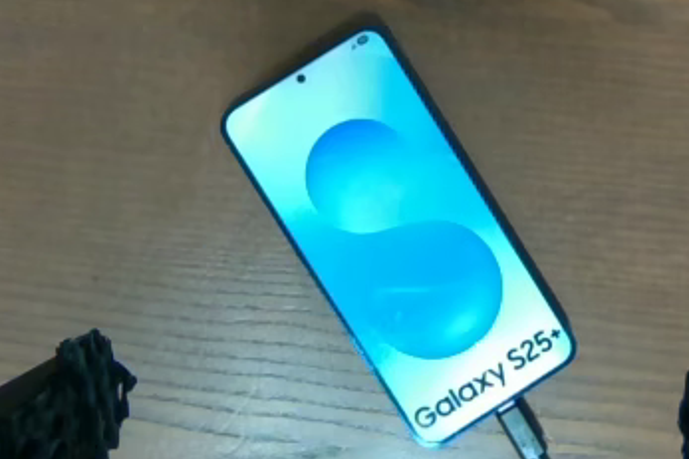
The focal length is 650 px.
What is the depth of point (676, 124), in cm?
26.9
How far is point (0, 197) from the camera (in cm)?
25.1
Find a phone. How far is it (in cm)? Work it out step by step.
Location: (354, 161)
Edges: (294, 64), (507, 404)
Size in the image = √((507 - 294)² + (404 - 64)²) = 401 px
Real size ≈ 15.7 cm
Distance from the camera = focal length × real size / size in the image = 650 × 15.7 / 401 = 25.4 cm
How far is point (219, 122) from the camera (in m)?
0.257
